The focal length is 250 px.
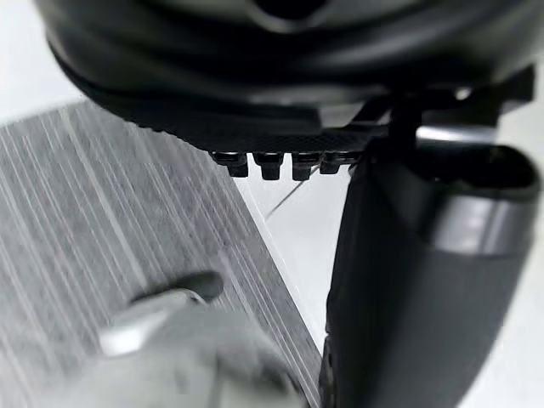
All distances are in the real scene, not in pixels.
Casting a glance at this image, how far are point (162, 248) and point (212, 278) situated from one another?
128 millimetres

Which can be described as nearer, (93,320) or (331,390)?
(331,390)

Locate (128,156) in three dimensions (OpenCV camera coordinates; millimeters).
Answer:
(-341, -130, 554)

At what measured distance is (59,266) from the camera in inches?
20.12

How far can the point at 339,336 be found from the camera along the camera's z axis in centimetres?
6.0

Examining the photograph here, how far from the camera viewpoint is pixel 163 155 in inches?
22.56

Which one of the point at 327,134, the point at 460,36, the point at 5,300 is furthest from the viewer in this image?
the point at 5,300

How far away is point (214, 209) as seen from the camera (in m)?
0.59

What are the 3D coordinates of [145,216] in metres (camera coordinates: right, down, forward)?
(-0.304, 0.000, 0.554)

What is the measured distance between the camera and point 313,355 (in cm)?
62.2

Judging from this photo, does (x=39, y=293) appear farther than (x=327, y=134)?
Yes

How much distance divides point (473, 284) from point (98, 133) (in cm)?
68.6

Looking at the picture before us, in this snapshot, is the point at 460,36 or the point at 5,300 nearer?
the point at 460,36

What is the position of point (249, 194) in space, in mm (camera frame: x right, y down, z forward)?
(-85, -53, 612)

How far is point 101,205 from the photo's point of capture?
21.06 inches

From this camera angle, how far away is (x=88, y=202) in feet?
1.74

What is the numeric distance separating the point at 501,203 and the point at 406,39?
3.0cm

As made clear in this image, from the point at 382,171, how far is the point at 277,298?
602mm

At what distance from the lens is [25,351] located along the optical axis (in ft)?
1.59

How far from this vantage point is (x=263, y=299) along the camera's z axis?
0.60 metres

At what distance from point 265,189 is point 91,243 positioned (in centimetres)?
38.4

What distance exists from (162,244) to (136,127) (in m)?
0.27

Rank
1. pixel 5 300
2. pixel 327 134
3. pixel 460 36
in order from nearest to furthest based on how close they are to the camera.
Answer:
1. pixel 460 36
2. pixel 327 134
3. pixel 5 300
